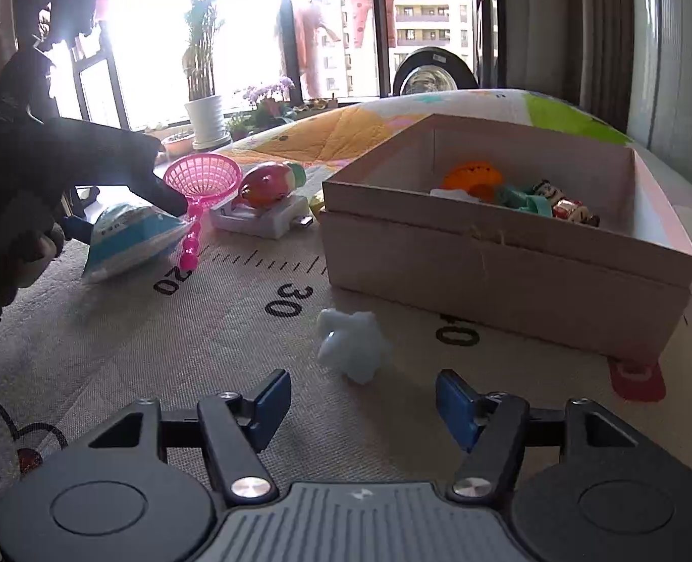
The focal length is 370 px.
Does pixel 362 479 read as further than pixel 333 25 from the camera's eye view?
No

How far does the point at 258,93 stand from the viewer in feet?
7.455

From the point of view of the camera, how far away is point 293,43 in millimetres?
2378

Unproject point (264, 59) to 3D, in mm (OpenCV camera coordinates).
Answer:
(-641, -1703, 2485)

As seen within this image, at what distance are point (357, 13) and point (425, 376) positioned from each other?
2.775 meters

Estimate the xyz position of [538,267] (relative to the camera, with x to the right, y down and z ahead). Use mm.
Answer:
(87, -6, 154)

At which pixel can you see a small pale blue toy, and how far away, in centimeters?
[352, 348], 16.1 centimeters

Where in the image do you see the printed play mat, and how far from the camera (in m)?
(236, 331), 0.208 m

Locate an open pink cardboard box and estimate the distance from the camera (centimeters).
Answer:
(509, 270), 16.3 centimeters

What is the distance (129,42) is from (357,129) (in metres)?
3.497

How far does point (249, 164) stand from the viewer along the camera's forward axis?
0.449 metres

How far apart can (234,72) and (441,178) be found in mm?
2902

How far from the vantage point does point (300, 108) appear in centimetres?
257.1

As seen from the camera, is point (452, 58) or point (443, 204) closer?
point (443, 204)

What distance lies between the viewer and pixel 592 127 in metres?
0.405

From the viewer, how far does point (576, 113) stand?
450 mm

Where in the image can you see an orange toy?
(473, 177)

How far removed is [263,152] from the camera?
48.2 centimetres

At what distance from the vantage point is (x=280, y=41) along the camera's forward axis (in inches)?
93.36

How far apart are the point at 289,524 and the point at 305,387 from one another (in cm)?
12.8

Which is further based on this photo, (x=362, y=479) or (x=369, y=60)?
(x=369, y=60)
